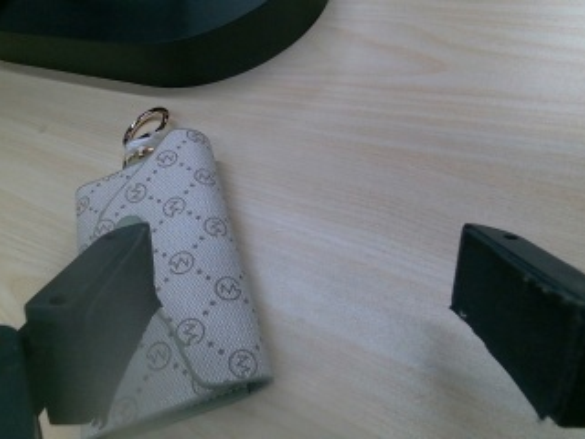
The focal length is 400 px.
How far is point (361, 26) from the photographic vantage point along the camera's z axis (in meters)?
0.21

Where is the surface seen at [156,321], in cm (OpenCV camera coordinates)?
(-4.4, 3.2, 12.5)

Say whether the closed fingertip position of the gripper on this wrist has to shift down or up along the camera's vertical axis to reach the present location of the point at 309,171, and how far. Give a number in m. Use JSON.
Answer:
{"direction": "up", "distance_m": 0.027}

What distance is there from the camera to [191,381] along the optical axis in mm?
117

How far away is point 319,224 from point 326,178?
2.2 cm

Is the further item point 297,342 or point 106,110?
point 106,110

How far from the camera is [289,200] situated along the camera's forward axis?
0.17m

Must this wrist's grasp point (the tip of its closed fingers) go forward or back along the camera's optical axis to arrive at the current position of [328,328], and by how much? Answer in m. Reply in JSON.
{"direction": "forward", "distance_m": 0.025}

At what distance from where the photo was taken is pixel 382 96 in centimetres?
18.3

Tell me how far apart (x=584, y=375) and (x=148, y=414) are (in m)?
0.11

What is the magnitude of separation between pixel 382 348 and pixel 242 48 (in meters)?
0.16

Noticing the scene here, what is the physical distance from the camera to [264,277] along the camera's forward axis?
151mm

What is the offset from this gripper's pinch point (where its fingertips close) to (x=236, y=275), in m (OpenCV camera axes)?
(-0.021, 0.012, 0.019)

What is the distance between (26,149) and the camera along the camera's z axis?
0.22 metres

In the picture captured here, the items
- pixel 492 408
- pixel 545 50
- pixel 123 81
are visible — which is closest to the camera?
pixel 492 408

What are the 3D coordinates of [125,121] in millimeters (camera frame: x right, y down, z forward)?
(-92, -54, 213)

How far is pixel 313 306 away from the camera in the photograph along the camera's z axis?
14.2 centimetres

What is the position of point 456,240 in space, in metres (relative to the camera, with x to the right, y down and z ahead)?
(0.058, 0.007, 0.144)

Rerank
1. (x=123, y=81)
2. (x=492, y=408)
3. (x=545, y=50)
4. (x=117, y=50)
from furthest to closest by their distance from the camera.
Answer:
(x=123, y=81)
(x=117, y=50)
(x=545, y=50)
(x=492, y=408)

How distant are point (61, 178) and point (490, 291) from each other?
0.666ft

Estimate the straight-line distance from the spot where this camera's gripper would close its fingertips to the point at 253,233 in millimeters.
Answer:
52

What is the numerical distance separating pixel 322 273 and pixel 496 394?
2.53 inches

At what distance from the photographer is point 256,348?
12.0cm

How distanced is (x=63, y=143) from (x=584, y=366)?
0.785ft

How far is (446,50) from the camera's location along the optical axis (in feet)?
0.62

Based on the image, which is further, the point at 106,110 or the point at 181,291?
the point at 106,110

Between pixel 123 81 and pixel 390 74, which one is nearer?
pixel 390 74
